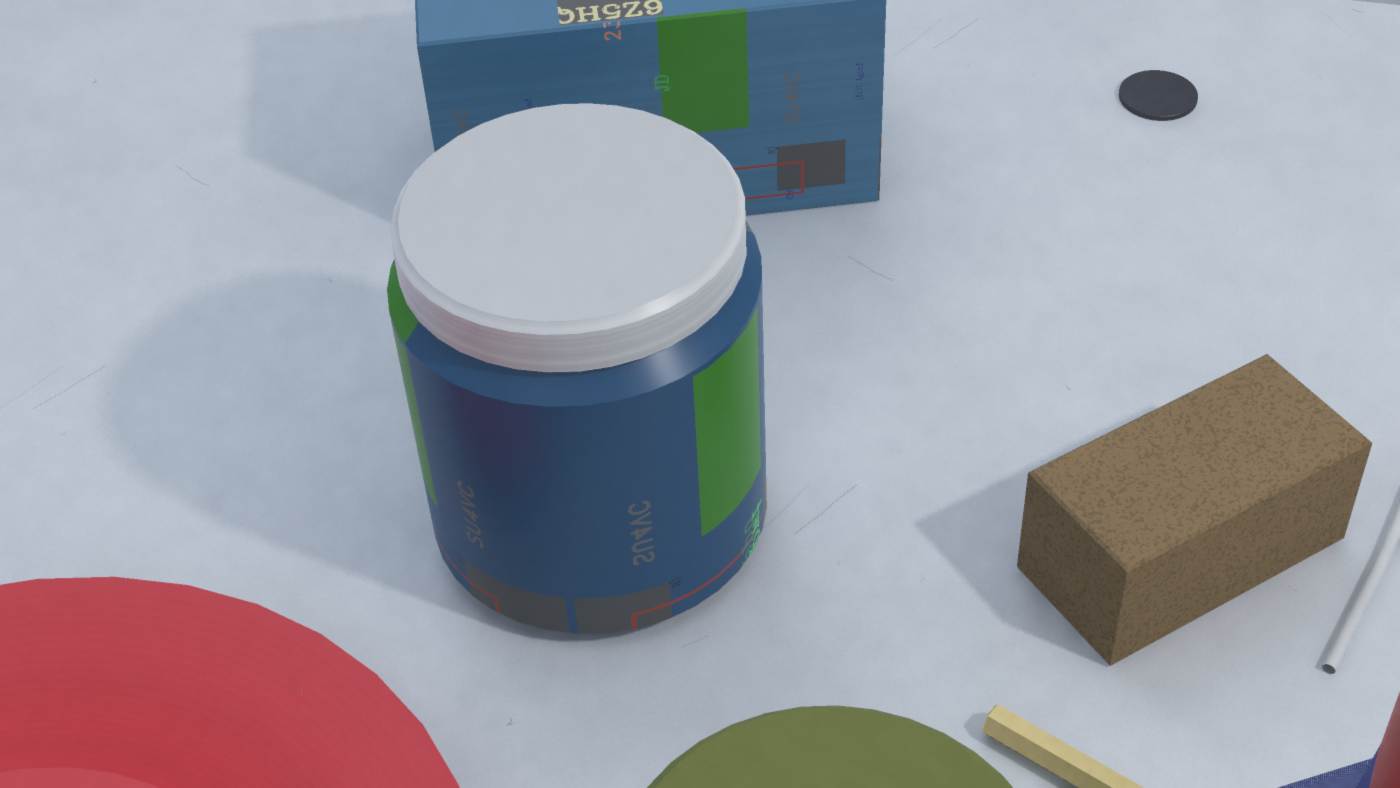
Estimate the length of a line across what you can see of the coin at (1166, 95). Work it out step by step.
True size ~ 2.5 cm
Endpoints: (1119, 95), (1197, 95)
Apparent size = 1197 - 1119 = 78 px
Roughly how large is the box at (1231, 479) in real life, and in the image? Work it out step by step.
True size ~ 8.4 cm
Endpoints: (1036, 587), (1343, 419)
Apparent size = sqrt((1343 - 1036)**2 + (587 - 419)**2) = 350 px
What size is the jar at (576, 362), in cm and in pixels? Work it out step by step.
True size ~ 12.7 cm
Endpoints: (569, 104), (584, 633)
Apparent size = sqrt((584 - 569)**2 + (633 - 104)**2) = 529 px
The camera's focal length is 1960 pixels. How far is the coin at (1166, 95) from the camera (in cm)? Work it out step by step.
Depth = focal length * true size / apparent size = 1960 * 2.5 / 78 = 62.8 cm
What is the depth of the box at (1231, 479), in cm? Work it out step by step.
Depth = focal length * true size / apparent size = 1960 * 8.4 / 350 = 47.0 cm
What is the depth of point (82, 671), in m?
0.47
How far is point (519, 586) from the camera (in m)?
0.47
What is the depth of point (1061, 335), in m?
0.55
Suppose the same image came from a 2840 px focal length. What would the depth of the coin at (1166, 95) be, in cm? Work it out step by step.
Depth = focal length * true size / apparent size = 2840 * 2.5 / 78 = 91.0 cm
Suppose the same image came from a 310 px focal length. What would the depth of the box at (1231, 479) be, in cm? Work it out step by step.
Depth = focal length * true size / apparent size = 310 * 8.4 / 350 = 7.4 cm
